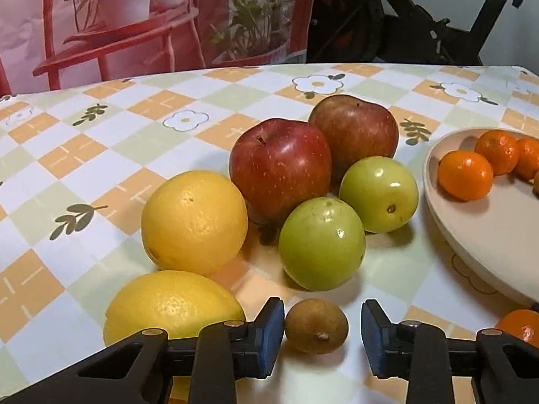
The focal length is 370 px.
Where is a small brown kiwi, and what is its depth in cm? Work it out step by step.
Location: (315, 326)
Edge pixels: (316, 298), (316, 354)
Span in pixels = 354 − 298 = 56 px
Actual span ≈ 2.5 cm
Distance from the camera = focal length × actual span ÷ span in pixels = 370 × 2.5 ÷ 56 = 16.5 cm
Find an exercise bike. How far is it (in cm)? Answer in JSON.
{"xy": [351, 28], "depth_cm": 125.6}
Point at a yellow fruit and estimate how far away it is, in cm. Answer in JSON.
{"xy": [193, 223], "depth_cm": 17.1}
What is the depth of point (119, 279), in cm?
19.5
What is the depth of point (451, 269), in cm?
22.0
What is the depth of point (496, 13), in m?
0.944
